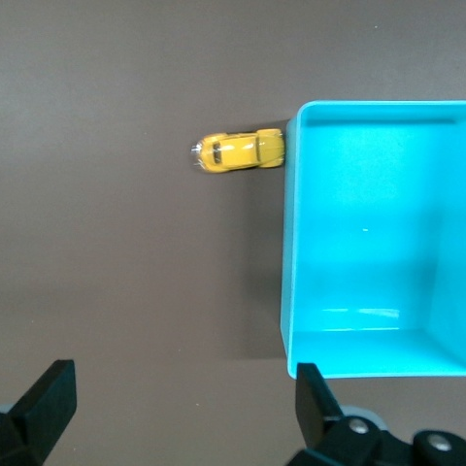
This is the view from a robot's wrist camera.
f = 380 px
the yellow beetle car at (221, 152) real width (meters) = 0.043
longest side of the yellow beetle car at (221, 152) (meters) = 0.116
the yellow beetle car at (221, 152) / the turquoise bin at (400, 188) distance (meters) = 0.248
